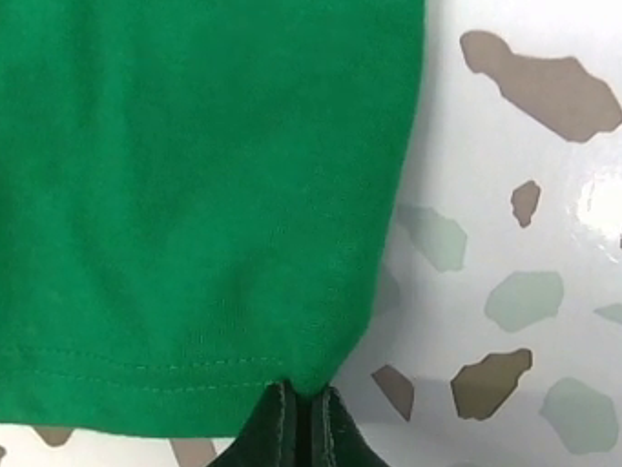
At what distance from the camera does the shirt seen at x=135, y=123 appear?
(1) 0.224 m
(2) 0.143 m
2
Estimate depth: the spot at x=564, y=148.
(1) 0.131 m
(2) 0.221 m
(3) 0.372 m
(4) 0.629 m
1
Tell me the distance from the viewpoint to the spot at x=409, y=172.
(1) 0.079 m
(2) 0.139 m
2
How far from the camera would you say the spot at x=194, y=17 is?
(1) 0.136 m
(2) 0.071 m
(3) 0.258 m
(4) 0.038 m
1
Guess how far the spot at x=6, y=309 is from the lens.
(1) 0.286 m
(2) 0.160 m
2
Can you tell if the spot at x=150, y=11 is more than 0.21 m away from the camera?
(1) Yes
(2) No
2
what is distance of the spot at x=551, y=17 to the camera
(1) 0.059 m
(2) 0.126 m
2
